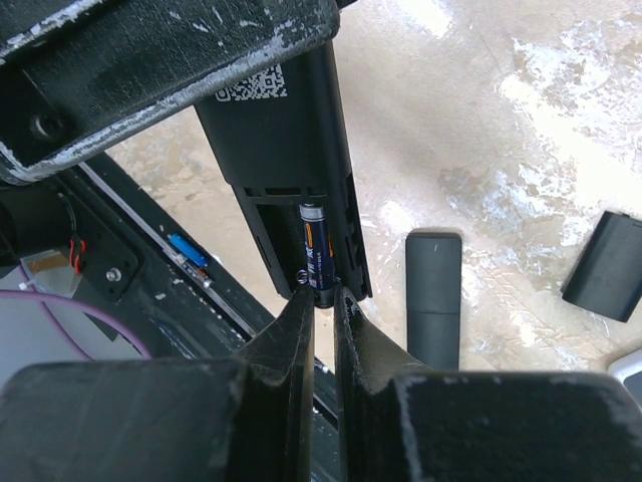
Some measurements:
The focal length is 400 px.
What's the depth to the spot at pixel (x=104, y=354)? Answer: About 430 millimeters
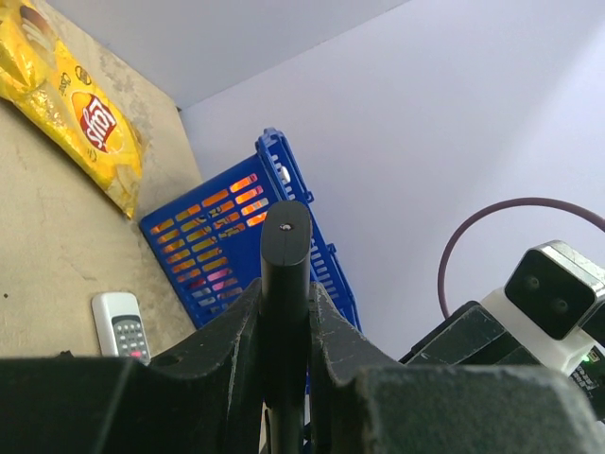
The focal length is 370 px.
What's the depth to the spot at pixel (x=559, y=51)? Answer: About 753 millimeters
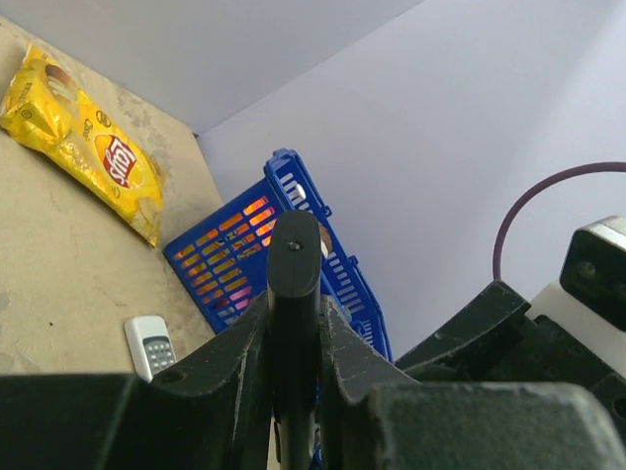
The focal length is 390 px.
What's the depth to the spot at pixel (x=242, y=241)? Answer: About 529 millimeters
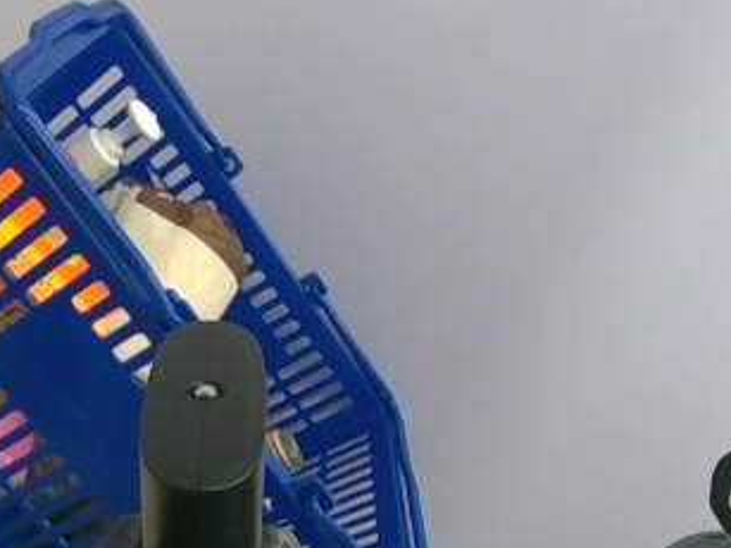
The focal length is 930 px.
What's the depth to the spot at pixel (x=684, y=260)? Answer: About 736 millimeters
